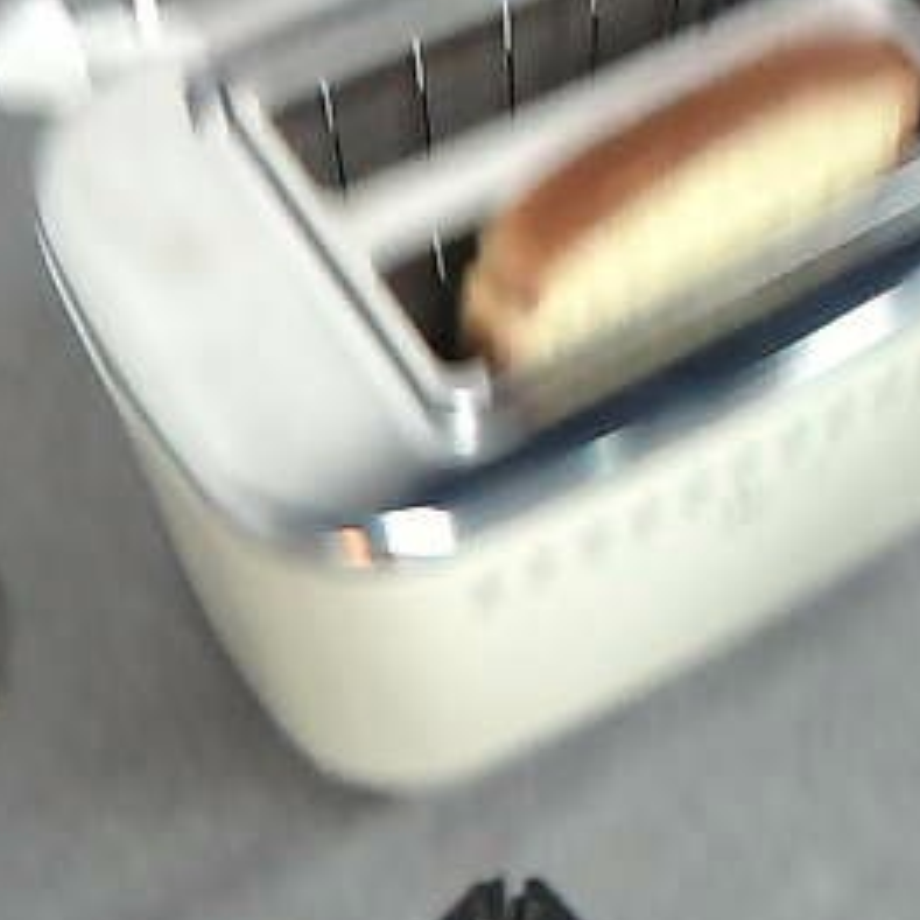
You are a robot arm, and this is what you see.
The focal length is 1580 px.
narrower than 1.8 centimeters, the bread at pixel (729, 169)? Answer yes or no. no
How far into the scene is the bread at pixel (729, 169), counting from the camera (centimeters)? 34 centimeters
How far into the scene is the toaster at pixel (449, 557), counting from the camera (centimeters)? 32 centimeters
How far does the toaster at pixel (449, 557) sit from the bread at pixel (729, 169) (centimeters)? 10 centimeters
